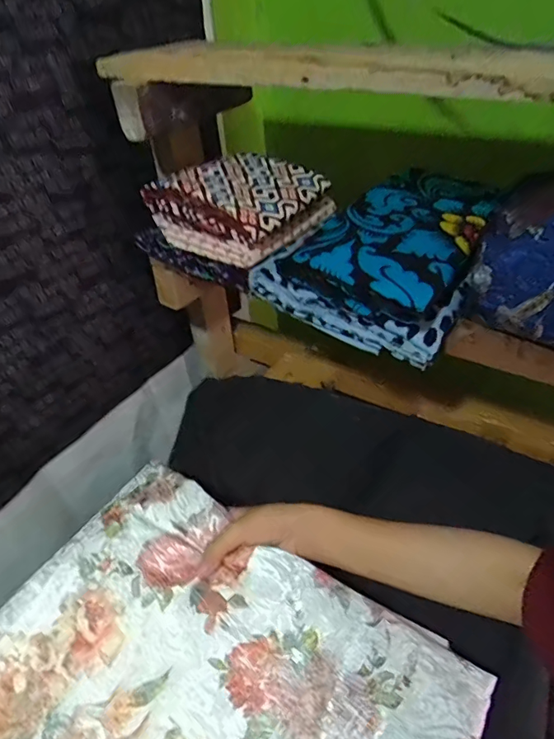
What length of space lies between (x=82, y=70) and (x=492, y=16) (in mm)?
429

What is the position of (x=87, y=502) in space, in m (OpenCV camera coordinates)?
(-0.302, 0.213, 0.775)

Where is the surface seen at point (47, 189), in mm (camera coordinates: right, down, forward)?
(-268, -210, 566)

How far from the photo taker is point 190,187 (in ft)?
1.730

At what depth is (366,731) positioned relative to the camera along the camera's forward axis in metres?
0.357

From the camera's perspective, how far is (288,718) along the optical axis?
1.196 ft

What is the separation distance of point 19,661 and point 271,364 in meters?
0.516

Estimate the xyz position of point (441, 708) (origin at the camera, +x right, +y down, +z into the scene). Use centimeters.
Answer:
(12.5, 25.7, 36.8)

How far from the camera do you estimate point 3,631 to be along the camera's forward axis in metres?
0.423

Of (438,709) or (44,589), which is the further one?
(44,589)

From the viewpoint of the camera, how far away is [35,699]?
0.397 m

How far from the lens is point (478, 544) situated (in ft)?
1.334

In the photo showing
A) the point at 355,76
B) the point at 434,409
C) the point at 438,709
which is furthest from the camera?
the point at 434,409

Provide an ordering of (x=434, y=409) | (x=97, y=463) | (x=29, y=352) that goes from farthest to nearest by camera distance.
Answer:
(x=97, y=463)
(x=434, y=409)
(x=29, y=352)

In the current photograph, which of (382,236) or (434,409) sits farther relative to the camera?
(434,409)

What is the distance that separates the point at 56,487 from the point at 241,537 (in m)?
0.387

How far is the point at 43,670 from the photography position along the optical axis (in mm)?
408

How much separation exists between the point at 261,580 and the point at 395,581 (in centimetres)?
12.1

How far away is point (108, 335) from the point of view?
706mm

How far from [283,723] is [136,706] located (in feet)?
0.396

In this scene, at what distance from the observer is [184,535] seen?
455 mm

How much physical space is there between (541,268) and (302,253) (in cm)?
20.3

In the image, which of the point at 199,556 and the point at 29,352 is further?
the point at 29,352
